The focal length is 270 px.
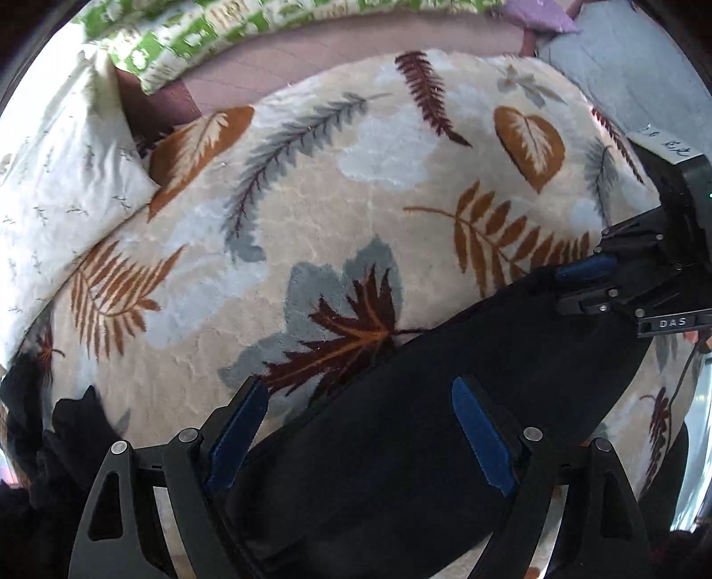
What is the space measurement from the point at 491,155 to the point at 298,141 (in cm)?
24.0

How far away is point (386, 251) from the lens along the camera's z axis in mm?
241

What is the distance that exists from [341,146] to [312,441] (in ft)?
0.987

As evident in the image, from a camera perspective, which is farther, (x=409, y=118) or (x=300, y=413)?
(x=409, y=118)

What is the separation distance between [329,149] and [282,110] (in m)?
0.118

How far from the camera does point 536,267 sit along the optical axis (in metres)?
0.245

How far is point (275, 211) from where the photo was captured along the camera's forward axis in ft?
0.835

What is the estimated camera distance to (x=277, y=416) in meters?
0.202

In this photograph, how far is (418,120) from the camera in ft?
0.961

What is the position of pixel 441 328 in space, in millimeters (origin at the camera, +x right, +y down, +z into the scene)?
(71, 21, 227)

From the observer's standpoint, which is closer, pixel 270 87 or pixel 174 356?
pixel 174 356

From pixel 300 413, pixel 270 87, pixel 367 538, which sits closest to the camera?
pixel 367 538

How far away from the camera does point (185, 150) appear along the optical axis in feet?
0.906

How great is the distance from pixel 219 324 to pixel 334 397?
0.119 m

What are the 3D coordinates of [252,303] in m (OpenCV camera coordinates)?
(-0.093, 0.000, 0.228)

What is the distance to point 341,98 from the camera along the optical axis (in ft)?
0.997

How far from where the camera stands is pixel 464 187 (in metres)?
0.263
